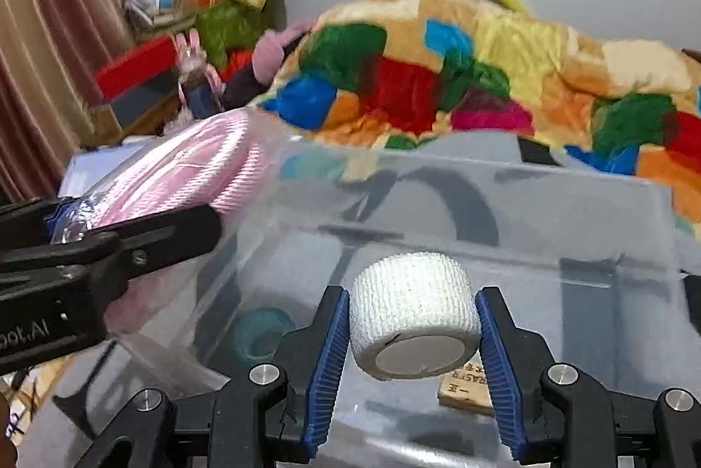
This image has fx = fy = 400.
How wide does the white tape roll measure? 1.3 inches wide.
